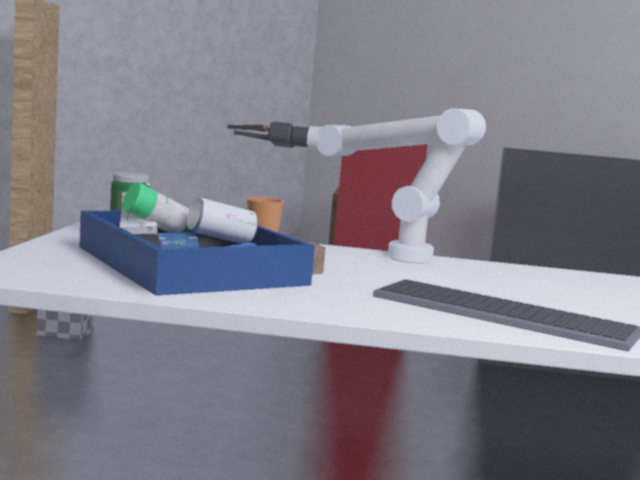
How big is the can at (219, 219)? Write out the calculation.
True span: about 13.2 cm
Edges: (188, 212), (256, 229)
Span in pixels = sqrt((256 - 188)^2 + (229 - 212)^2) = 70 px
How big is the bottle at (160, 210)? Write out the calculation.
True span: about 12.8 cm
Edges: (125, 193), (186, 223)
Span in pixels = sqrt((186 - 125)^2 + (223 - 193)^2) = 68 px
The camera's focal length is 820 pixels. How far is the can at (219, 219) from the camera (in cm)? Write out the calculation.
Distance from the camera = focal length * true span / span in pixels = 820 * 13.2 / 70 = 154.6 cm
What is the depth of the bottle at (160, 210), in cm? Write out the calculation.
Distance from the camera = focal length * true span / span in pixels = 820 * 12.8 / 68 = 154.4 cm
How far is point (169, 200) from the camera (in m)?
1.578
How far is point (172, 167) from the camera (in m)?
4.788
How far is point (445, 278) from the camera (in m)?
1.663
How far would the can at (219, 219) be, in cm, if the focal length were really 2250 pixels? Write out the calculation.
Distance from the camera = focal length * true span / span in pixels = 2250 * 13.2 / 70 = 424.3 cm
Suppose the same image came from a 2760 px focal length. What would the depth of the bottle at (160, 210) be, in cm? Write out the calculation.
Distance from the camera = focal length * true span / span in pixels = 2760 * 12.8 / 68 = 519.5 cm
